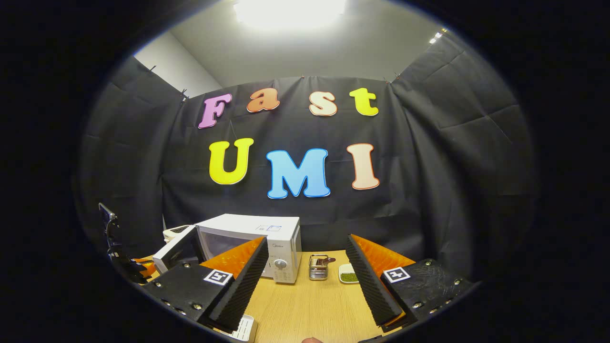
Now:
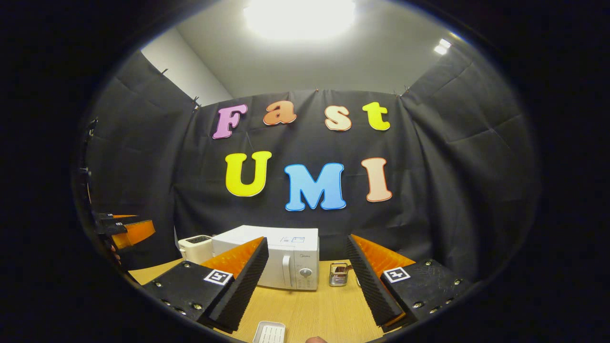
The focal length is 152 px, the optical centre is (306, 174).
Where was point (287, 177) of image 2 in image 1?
[269, 164]
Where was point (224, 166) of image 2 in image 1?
[208, 154]
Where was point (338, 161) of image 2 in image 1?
[322, 146]
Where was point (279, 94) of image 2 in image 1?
[265, 82]
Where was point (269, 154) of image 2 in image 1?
[251, 141]
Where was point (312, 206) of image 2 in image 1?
[295, 193]
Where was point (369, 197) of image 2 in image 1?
[354, 184]
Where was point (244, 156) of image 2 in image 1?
[227, 144]
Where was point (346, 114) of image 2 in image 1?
[331, 100]
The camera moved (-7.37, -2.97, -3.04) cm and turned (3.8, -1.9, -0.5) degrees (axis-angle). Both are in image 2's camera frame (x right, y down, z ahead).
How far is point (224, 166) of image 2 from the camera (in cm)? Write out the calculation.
In image 1: (208, 154)
Lens distortion: too large to triangulate
Estimated depth: about 91.8 cm
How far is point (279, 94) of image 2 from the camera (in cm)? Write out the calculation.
In image 1: (265, 82)
Lens distortion: too large to triangulate
Estimated depth: about 105.4 cm
